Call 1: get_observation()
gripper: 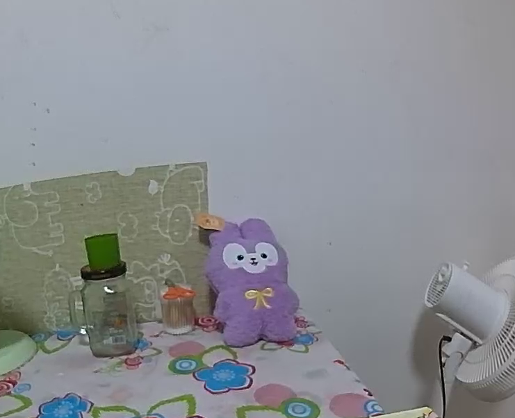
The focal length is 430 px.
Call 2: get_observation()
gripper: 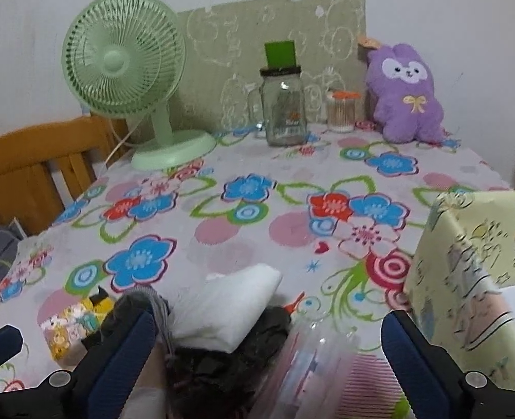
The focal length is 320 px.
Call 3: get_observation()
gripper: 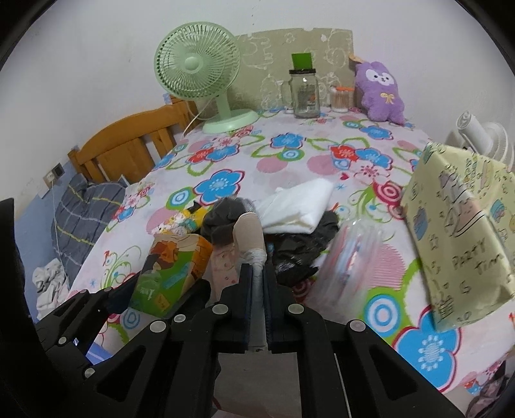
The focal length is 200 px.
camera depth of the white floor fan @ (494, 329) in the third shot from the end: 70.3 cm
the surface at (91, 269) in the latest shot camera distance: 23.2 cm
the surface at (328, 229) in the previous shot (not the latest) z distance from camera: 32.9 cm
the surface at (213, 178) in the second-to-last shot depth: 47.9 cm
